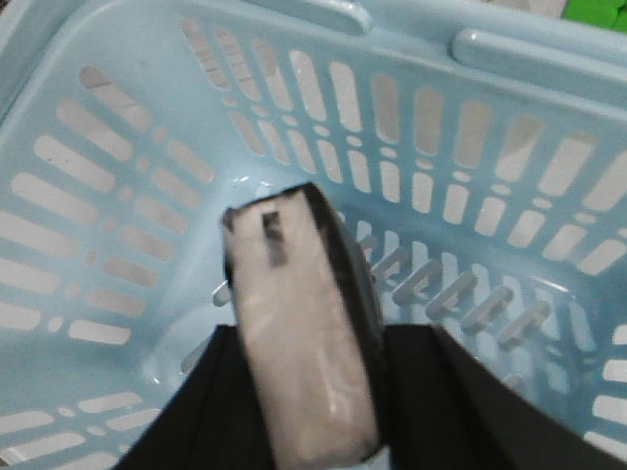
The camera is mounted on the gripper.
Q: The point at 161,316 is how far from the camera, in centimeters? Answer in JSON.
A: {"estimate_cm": 34.3}
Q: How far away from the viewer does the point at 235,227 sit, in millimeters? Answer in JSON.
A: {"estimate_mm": 106}
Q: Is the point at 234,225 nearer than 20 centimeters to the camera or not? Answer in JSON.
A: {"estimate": true}
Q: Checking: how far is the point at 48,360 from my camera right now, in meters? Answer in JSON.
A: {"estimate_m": 0.266}
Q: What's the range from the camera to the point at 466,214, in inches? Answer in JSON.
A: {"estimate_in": 11.4}
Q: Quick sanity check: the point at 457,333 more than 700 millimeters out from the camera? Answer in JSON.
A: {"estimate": false}
